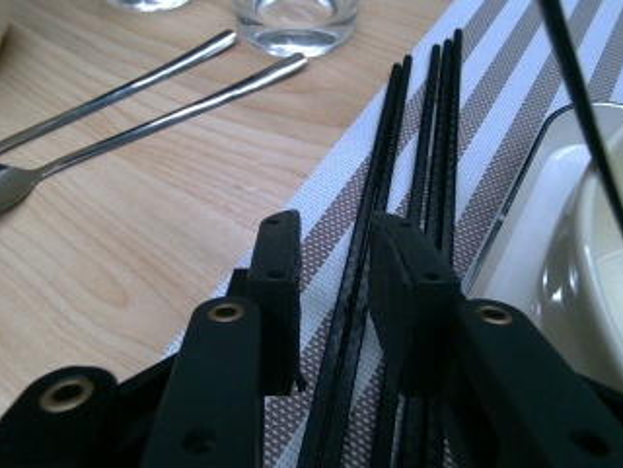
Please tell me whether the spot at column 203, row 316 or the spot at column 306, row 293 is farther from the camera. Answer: spot at column 306, row 293
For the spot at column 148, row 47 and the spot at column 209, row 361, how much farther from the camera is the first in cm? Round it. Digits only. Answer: 16
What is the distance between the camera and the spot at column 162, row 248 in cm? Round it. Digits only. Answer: 16
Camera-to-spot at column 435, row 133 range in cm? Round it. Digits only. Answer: 19
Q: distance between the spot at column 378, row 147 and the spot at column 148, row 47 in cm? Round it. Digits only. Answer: 13
